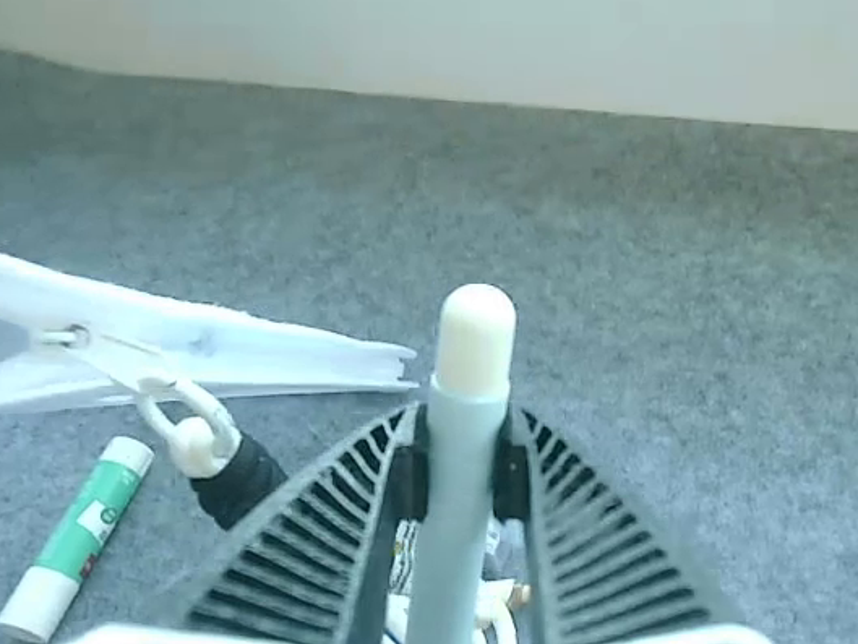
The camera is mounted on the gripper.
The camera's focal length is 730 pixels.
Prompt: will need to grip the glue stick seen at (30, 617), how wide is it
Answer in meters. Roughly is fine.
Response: 0.02 m

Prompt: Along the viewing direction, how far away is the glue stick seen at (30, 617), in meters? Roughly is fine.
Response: 0.27 m

